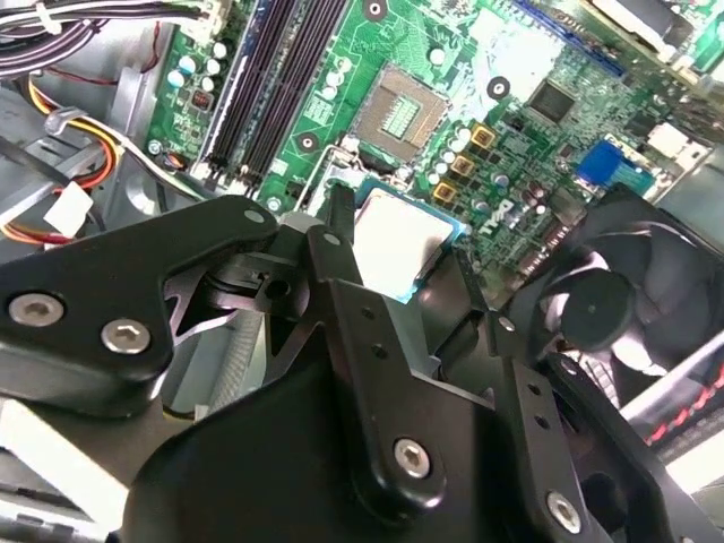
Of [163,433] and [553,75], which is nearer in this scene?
[163,433]

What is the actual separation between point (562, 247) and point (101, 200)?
269 mm

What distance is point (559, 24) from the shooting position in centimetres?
20.3

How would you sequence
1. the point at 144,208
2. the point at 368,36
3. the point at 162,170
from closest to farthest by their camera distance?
the point at 368,36 → the point at 162,170 → the point at 144,208

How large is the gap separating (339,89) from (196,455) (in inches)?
8.39

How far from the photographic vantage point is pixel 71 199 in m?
0.192

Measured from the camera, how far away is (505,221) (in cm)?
27.7

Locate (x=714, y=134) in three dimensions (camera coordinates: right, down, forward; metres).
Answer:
(0.166, -0.064, 0.209)

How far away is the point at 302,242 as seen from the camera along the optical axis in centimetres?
11.5

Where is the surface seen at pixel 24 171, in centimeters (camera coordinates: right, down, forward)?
(-14.2, -4.1, 18.6)

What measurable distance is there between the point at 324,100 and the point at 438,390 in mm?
190

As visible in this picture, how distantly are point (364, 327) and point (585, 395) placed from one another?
63 millimetres

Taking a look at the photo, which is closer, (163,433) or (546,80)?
(163,433)

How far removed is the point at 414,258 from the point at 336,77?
0.126 m

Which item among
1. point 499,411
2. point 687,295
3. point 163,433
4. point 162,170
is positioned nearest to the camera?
point 163,433

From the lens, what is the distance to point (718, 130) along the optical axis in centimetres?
20.2

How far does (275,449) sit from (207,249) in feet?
0.145

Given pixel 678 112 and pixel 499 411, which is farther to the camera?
pixel 678 112

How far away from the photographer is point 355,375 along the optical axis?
0.237ft

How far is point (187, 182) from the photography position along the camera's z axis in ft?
0.860

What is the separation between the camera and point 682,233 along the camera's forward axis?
17.6 cm

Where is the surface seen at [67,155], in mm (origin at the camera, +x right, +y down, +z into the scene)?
(-151, -58, 227)

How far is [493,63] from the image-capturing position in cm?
22.8
